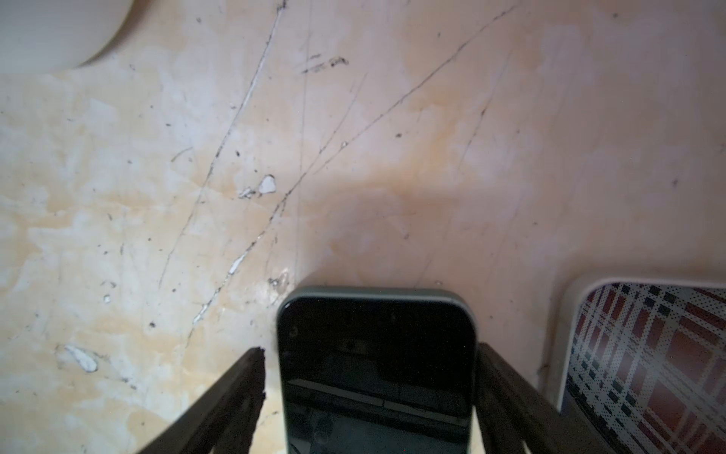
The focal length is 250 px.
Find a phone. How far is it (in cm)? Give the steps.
Location: (377, 393)
Edge pixels: (280, 370), (476, 370)
Span in pixels = 476 - 280 = 196 px
True span ≈ 7.2 cm
Distance = focal length × true span / span in pixels = 250 × 7.2 / 196 = 9.2 cm
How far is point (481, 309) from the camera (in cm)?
9.5
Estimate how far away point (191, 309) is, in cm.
10.6
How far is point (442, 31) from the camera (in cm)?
8.3
